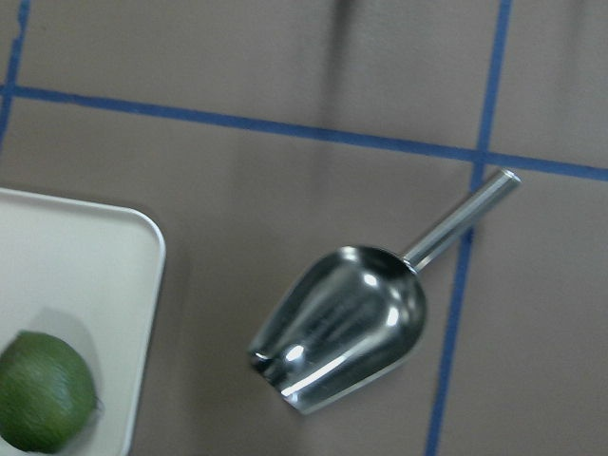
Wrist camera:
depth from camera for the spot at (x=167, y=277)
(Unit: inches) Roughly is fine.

14in.

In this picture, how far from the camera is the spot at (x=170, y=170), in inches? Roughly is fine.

14in.

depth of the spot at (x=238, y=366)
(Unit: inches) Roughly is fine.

14in.

